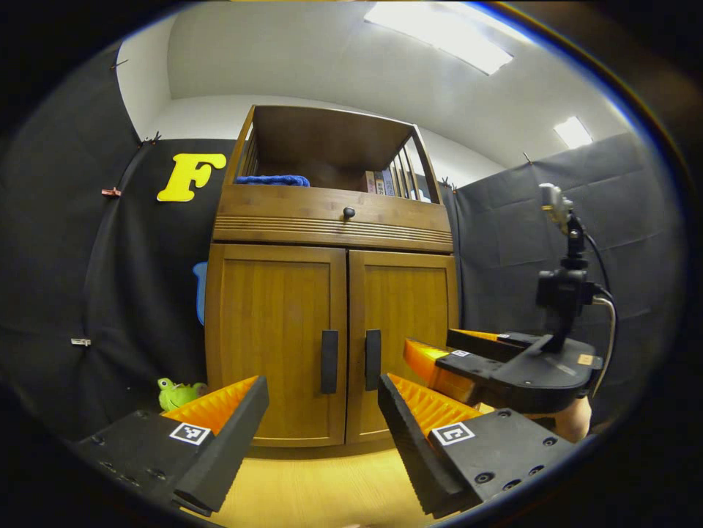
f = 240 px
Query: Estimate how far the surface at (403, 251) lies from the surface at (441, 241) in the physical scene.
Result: My estimate is 11.5 cm.
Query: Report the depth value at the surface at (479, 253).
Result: I'd say 129.2 cm.
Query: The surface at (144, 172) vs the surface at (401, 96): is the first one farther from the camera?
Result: nope
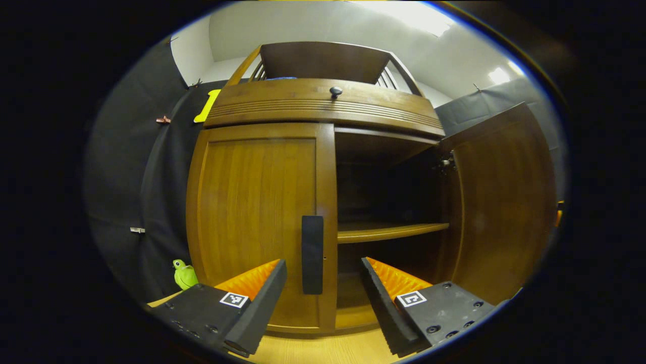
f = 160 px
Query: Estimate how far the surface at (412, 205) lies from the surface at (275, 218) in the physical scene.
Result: My estimate is 41.5 cm.
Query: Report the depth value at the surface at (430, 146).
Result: I'd say 34.6 cm.
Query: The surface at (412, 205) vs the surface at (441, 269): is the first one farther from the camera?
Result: yep
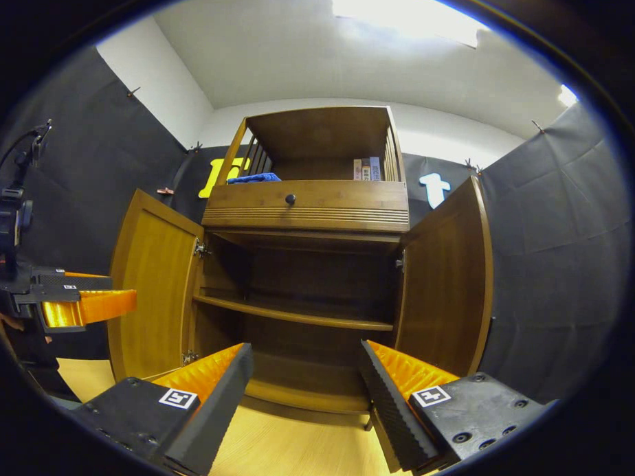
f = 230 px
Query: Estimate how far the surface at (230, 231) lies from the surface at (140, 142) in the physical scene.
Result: My estimate is 99.4 cm.
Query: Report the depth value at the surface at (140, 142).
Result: I'd say 82.6 cm.
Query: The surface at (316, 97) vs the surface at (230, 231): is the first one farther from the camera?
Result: yep
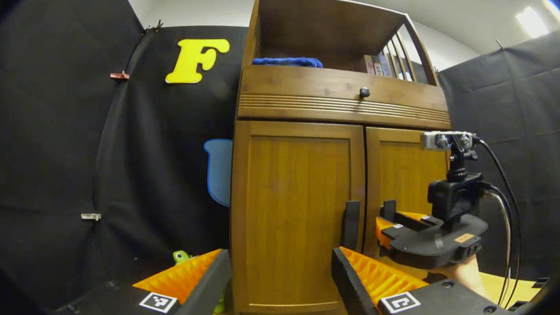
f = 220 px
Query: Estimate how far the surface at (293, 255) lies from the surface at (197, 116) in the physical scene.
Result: My estimate is 75.0 cm.
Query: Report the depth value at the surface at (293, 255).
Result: I'd say 42.8 cm.
